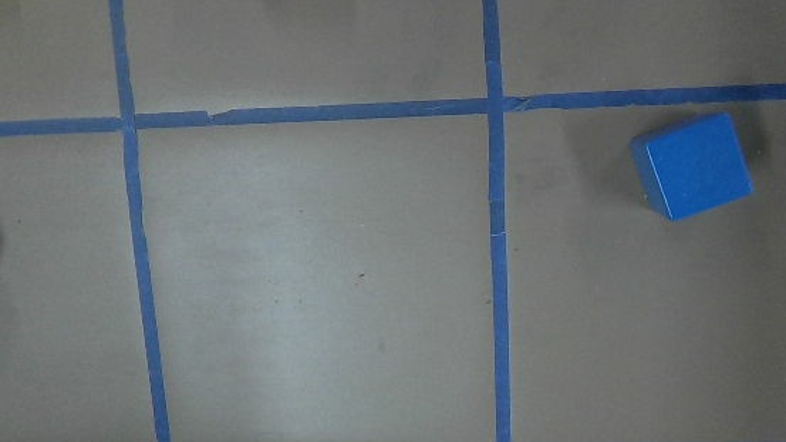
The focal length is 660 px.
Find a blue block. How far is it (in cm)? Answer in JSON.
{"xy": [690, 162], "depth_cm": 37.4}
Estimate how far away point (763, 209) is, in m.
0.425
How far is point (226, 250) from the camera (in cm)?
45.2
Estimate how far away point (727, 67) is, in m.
0.412
